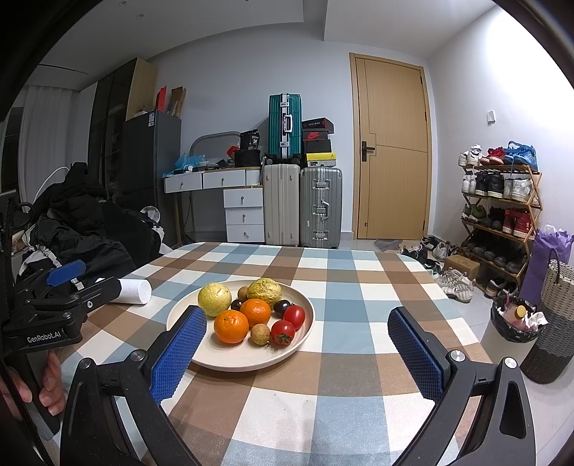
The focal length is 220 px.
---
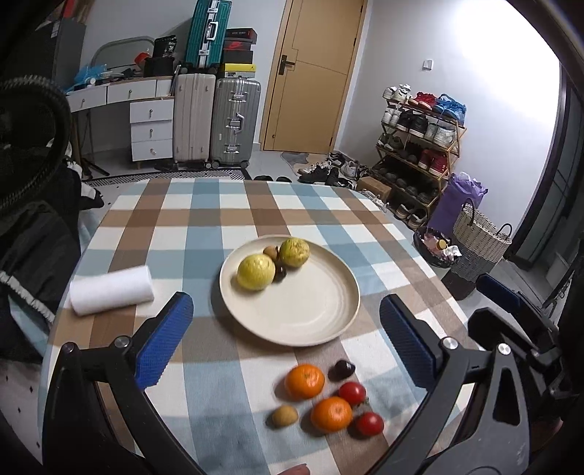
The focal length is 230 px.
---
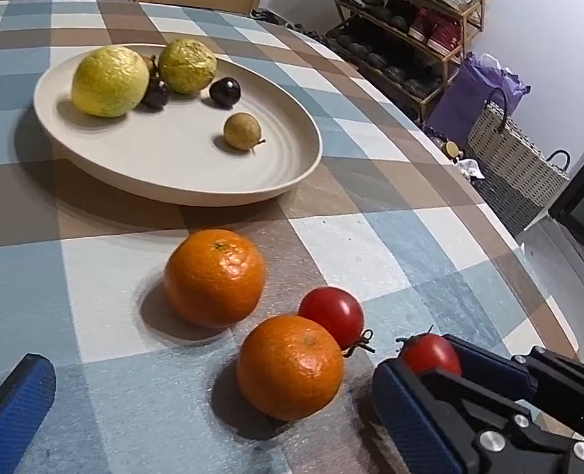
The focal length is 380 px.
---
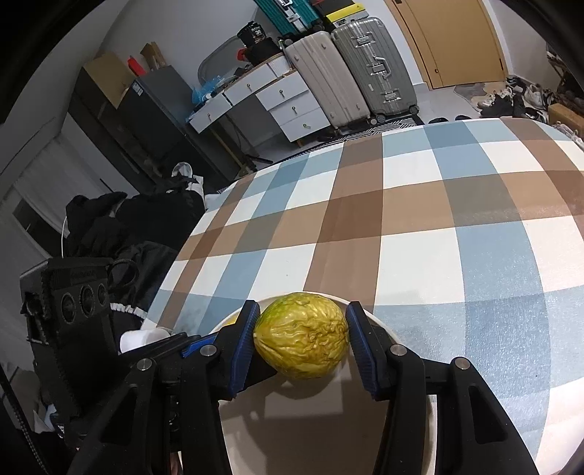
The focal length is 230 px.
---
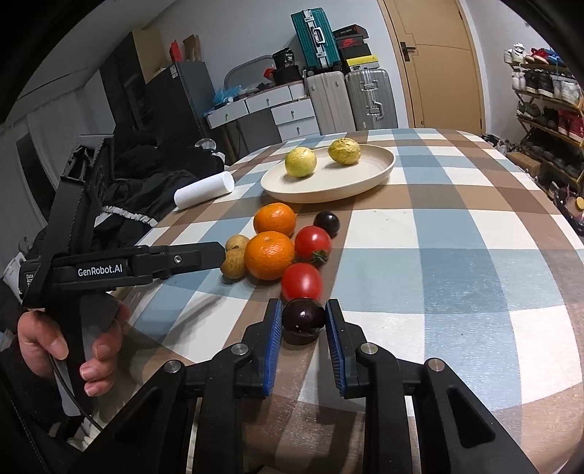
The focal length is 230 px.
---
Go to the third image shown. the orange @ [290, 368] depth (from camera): 5.1 inches
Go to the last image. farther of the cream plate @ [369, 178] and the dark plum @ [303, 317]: the cream plate
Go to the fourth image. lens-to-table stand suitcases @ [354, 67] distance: 39.7 inches
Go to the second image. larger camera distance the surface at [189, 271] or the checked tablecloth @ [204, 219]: the checked tablecloth @ [204, 219]
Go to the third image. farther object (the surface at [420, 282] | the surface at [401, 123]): the surface at [401, 123]
